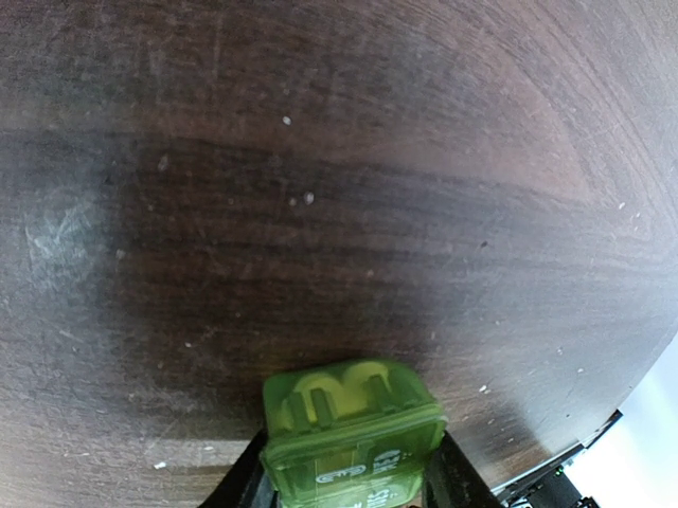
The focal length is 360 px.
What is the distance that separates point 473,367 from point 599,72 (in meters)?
0.103

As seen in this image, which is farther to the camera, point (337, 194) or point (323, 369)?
point (323, 369)

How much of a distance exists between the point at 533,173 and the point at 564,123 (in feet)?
0.053

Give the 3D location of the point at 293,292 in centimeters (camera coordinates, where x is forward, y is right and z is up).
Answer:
(7.2, -1.1, -0.6)

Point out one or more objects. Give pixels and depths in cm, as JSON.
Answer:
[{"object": "pill box", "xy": [353, 435], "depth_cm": 6.8}]

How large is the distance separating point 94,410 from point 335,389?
6.2 cm

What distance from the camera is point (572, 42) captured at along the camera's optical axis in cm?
6.2

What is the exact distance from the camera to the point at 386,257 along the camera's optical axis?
0.250 ft

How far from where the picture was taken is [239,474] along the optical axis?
65 millimetres

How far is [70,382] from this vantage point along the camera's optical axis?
62mm

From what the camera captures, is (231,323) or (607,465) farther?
(607,465)

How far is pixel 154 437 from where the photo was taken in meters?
0.081

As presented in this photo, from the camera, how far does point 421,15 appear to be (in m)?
0.050

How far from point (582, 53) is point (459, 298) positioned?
0.074m

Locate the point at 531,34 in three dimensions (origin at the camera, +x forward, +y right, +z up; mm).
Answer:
(58, 39, 49)

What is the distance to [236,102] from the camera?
49 millimetres

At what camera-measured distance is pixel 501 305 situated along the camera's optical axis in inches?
4.08

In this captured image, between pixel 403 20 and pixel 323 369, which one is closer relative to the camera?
pixel 403 20
